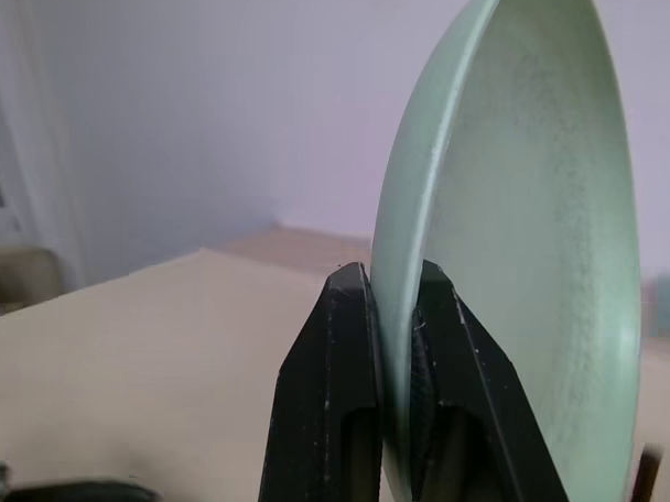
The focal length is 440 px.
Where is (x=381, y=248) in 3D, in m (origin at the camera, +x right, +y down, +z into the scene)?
(0.008, 0.000, 0.075)

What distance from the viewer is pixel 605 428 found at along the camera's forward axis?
0.18 metres

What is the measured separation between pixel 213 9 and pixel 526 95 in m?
0.84

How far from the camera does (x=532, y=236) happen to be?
0.17 metres

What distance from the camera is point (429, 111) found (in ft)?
0.24

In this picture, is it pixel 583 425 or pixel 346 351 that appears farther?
pixel 583 425

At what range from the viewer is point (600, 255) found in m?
0.20

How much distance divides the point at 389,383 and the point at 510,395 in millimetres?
18

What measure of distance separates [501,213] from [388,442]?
104 mm

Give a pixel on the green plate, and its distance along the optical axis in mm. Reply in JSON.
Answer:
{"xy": [505, 239], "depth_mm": 154}

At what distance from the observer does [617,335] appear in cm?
19.5

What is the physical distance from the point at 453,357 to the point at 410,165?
0.03 metres

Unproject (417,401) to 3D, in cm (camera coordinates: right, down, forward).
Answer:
(1.2, 2.2, 6.4)

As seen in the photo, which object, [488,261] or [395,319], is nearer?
[395,319]

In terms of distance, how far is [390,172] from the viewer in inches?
3.04

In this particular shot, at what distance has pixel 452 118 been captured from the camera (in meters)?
0.07

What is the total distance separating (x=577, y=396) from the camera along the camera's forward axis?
18.7 cm

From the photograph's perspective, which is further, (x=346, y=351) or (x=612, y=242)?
(x=612, y=242)
